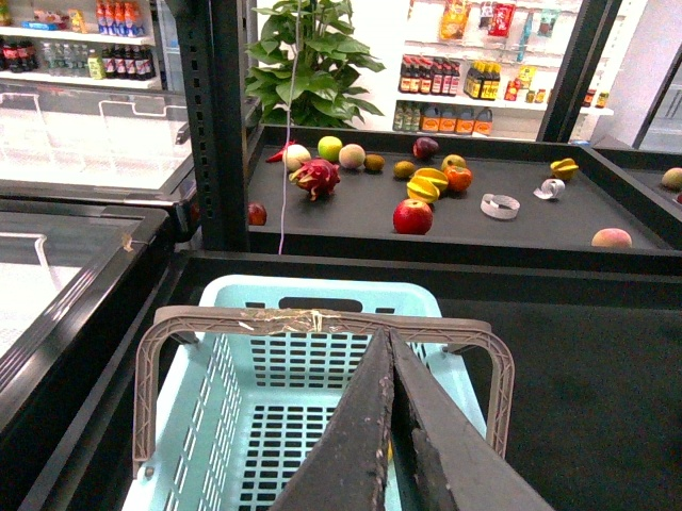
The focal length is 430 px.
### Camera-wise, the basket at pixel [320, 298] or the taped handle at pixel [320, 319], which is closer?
The taped handle is the nearer one.

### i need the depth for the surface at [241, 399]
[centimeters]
About 60.4cm.

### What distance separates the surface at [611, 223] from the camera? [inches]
The surface at [611, 223] sits about 47.3in away.

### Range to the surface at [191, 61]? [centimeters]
Approximately 62.3cm.

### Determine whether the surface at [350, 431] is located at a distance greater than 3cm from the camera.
yep

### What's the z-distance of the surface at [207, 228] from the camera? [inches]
Roughly 31.5in from the viewpoint.

